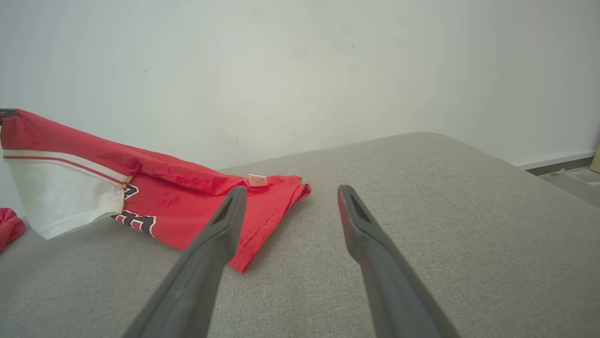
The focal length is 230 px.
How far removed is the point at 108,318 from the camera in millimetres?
211

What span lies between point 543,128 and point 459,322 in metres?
0.945

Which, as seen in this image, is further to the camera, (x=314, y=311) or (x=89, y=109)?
(x=89, y=109)

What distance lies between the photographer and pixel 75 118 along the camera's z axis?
629mm

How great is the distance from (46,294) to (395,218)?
16.27 inches

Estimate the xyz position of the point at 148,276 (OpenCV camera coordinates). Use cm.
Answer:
(-16.3, 11.8, 24.5)

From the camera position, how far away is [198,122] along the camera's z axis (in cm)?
65.5

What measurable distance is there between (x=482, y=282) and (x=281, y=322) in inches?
6.88

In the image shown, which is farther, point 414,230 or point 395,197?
point 395,197

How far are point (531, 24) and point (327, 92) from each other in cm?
60.5

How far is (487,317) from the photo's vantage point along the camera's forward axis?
0.544 ft

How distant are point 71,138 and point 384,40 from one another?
672 millimetres

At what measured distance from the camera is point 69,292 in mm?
241

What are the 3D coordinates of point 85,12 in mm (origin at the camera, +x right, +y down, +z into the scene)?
(-522, -386, 527)

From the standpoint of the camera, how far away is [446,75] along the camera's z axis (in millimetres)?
637

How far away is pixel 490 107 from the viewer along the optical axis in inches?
27.02

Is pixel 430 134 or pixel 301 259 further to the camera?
pixel 430 134

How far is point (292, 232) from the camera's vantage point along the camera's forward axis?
268 mm

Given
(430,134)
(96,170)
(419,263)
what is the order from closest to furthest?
(419,263) → (96,170) → (430,134)

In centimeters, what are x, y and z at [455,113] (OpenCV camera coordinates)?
(48.5, -17.1, 68.7)

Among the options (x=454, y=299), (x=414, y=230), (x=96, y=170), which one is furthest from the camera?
(x=96, y=170)

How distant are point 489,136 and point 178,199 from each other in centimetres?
90.9

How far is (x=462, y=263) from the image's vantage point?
0.207 meters
